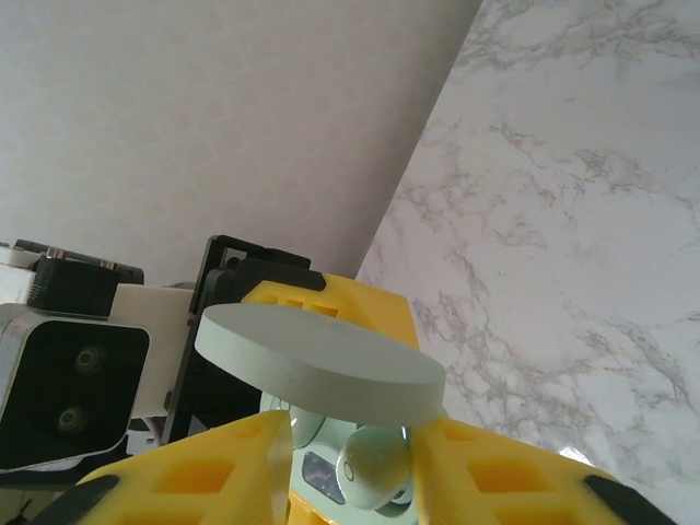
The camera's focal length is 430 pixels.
Q1. From the camera, how far is point (469, 174)?
A1. About 23.0 in.

Q2. From the camera, how far is point (461, 446)?
A2. About 2.9 in.

Q3. From the camera, how far is point (23, 445)?
A3. About 4.5 in.

